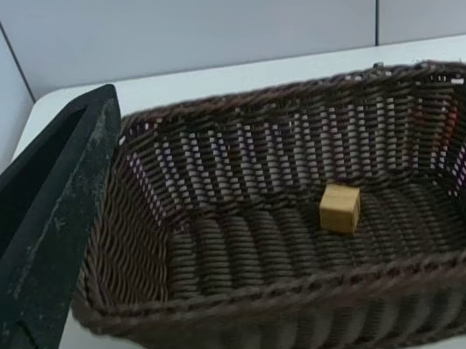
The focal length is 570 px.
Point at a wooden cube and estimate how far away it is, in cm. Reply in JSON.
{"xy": [340, 197], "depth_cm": 42.3}
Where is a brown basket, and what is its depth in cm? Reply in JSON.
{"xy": [199, 302], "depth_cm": 28.5}
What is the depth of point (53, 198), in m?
0.086
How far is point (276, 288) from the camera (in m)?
0.288
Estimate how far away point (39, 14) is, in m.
0.596
